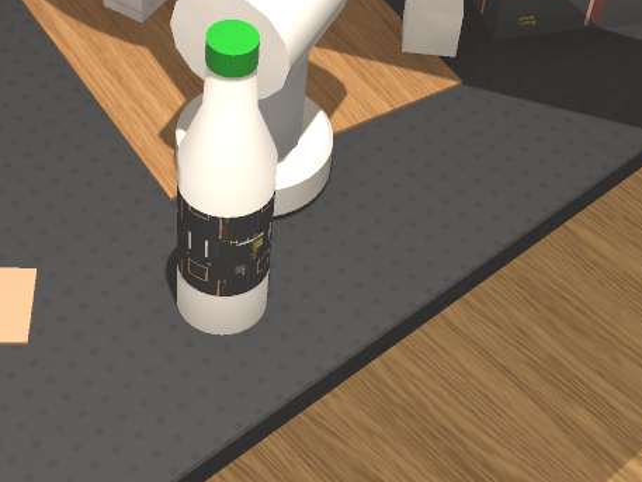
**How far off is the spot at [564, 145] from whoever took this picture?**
That's 1.105 metres.

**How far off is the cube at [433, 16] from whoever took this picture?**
That's 1.128 metres.

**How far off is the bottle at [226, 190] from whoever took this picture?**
That's 0.860 metres.

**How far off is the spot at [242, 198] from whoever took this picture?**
That's 0.867 metres.

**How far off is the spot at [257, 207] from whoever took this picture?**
That's 0.881 metres.

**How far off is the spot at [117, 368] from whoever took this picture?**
That's 0.939 metres.

